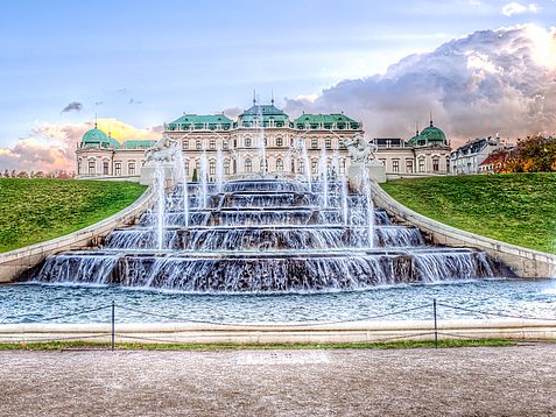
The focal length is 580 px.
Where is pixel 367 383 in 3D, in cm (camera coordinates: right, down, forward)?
(114, 224, 733)

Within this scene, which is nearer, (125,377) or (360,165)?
(125,377)

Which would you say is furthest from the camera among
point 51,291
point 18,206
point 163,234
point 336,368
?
point 18,206

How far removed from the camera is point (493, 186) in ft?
125

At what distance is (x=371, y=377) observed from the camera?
7630 mm

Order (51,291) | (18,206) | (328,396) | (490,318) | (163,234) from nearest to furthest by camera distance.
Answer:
(328,396) → (490,318) → (51,291) → (163,234) → (18,206)

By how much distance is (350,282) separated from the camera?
1910 cm

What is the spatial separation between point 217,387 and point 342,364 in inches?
83.7

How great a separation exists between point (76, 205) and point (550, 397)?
32322 millimetres

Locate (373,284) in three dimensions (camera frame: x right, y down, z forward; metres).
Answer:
(3.18, 2.56, 19.33)

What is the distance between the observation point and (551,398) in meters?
6.68

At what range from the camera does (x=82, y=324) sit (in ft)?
35.6

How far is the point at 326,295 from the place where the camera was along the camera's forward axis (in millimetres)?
17533

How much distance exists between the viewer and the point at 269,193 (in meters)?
34.8

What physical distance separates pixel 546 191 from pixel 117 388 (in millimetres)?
35055

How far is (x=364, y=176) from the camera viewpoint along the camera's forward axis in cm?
3791

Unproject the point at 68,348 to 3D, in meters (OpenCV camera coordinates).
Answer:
(-3.59, 2.41, 9.76)

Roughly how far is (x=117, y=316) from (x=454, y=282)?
12.6 m

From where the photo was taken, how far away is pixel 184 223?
2933cm

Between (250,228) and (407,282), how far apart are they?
22.3ft

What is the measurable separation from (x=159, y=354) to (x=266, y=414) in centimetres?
364

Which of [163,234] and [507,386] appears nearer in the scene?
[507,386]
